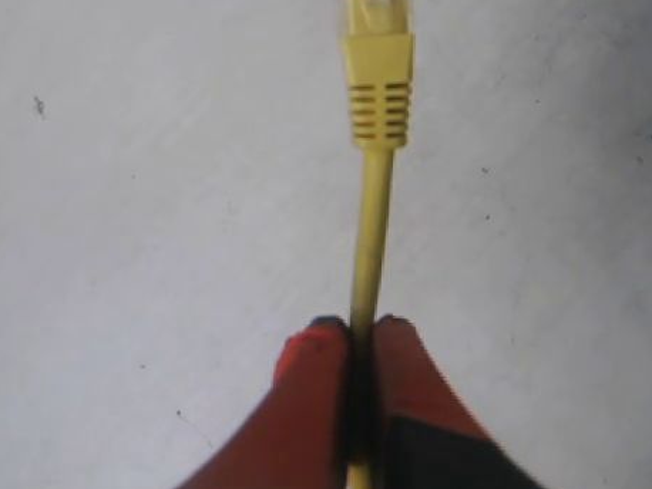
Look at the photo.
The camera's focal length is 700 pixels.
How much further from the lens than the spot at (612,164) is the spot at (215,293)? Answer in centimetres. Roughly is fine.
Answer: It's 3 cm deeper.
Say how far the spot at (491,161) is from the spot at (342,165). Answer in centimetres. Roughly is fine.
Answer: Estimated: 5 cm.
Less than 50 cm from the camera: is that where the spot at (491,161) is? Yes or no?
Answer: yes
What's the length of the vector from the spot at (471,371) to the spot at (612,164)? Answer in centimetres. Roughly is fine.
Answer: The distance is about 7 cm.
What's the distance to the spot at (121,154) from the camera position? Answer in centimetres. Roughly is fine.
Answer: About 23 cm.
